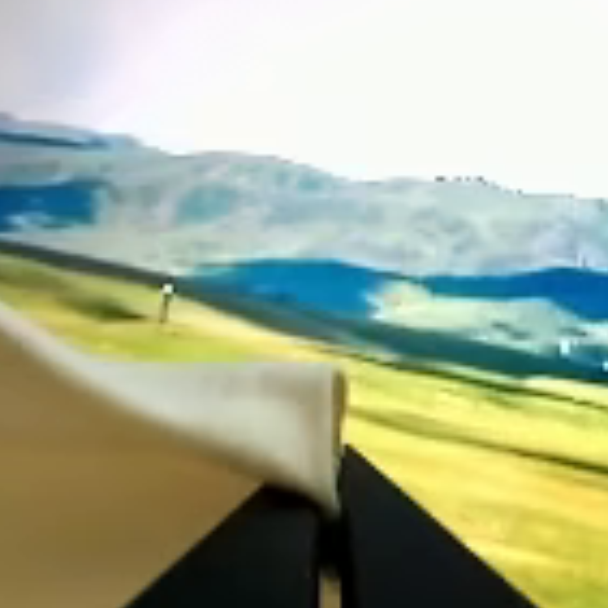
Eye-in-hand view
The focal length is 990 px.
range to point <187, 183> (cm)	46
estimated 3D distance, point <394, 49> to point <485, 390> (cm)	16
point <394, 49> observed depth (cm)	45
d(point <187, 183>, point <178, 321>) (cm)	7
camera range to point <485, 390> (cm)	41
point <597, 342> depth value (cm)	41
